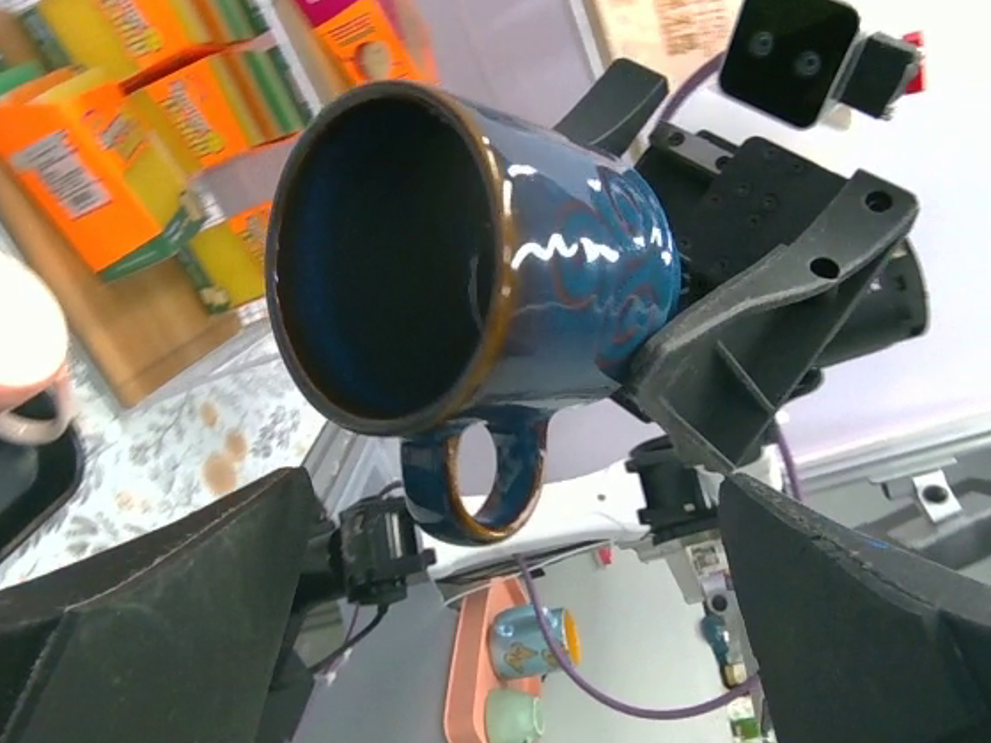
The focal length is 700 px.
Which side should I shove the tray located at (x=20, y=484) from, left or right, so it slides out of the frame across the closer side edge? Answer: Right
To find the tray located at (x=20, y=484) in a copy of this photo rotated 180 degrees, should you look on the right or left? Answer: Right
